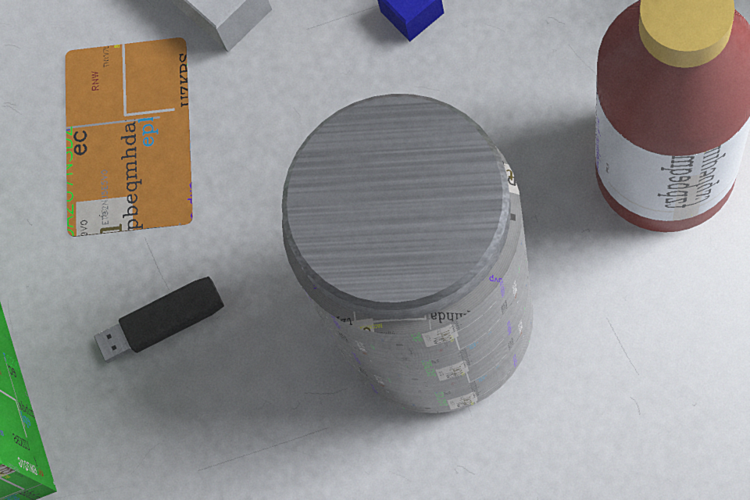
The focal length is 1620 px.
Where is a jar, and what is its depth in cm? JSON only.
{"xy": [412, 250], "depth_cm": 50.6}
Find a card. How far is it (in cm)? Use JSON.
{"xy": [127, 137], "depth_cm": 69.5}
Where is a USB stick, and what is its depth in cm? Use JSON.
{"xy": [160, 319], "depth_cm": 65.9}
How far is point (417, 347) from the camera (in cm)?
53.7
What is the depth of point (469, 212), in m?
0.508
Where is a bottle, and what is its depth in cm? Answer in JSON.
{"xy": [672, 111], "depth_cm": 54.9}
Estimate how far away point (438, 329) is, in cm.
52.1
